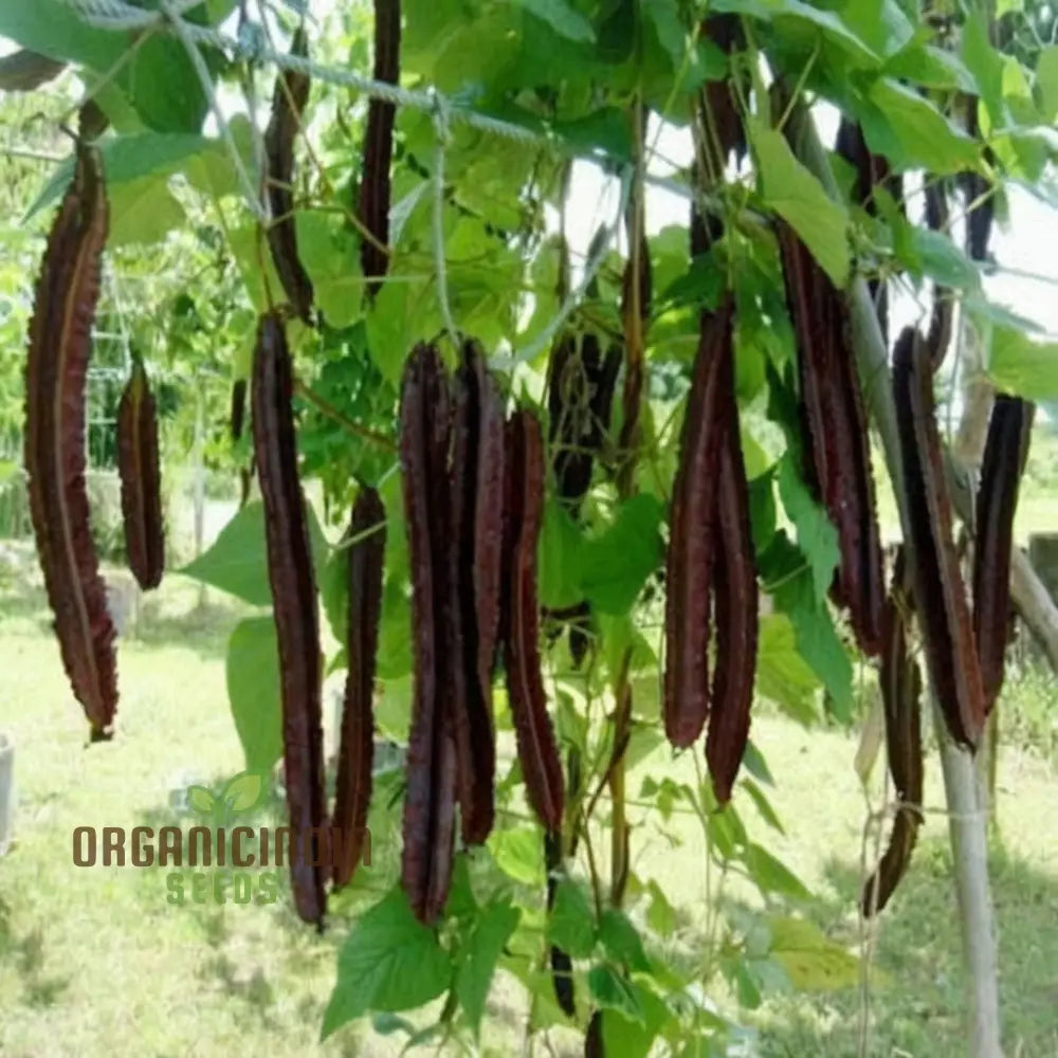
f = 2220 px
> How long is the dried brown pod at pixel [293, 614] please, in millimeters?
192 mm
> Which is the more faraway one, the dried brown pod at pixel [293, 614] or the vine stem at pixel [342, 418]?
The vine stem
